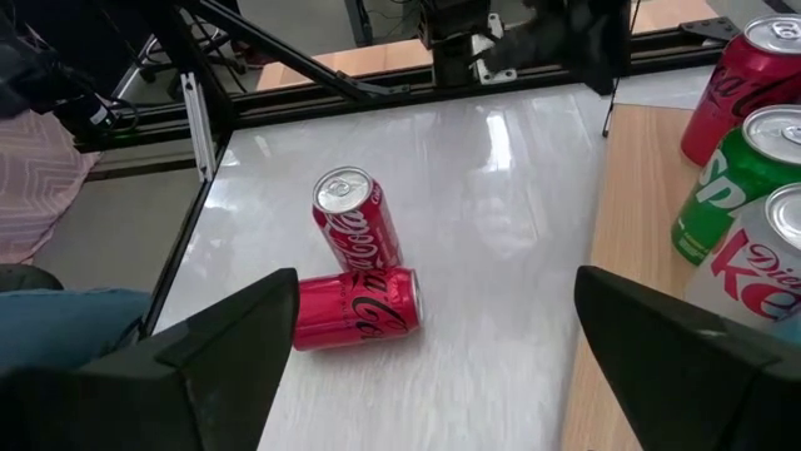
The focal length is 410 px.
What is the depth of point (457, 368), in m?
0.37
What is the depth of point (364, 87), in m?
0.60
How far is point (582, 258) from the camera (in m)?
0.41
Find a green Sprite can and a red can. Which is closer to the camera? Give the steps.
Green Sprite can: at (752, 167), depth ~ 25.4 cm
Red can: at (348, 211), depth ~ 32.9 cm
Depths: 25.4 < 32.9
Closer to the camera: green Sprite can
